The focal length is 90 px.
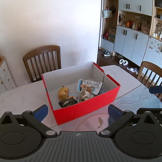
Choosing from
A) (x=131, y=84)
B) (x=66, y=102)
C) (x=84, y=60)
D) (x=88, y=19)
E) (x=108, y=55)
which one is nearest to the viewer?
(x=66, y=102)

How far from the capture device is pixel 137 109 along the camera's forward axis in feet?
1.26

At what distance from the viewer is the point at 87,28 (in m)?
1.08

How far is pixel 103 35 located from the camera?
9.067 feet

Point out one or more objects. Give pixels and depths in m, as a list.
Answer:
- red box [84, 109]: 0.327 m
- patterned mat [141, 98]: 0.437 m
- tan capybara toy [63, 93]: 0.391 m
- dark packet [67, 103]: 0.351 m
- white snack packet [90, 86]: 0.422 m
- crumpled wrapper [84, 96]: 0.372 m

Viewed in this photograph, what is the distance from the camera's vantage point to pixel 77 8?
0.86 m

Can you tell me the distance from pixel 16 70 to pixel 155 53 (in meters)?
2.44

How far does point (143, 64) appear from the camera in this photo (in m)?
0.81

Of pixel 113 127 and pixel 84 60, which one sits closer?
pixel 113 127

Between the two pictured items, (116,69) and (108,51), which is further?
(108,51)

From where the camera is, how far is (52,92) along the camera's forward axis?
0.46m

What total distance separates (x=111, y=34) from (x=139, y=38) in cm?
96.5

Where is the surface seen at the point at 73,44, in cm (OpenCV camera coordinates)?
(-9.5, -47.4, 114.2)

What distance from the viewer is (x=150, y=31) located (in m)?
1.35

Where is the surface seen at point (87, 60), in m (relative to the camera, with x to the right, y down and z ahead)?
(0.099, -0.309, 1.407)

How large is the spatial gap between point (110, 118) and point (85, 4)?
3.960 ft

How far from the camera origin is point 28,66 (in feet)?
2.92

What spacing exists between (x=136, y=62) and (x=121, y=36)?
780mm
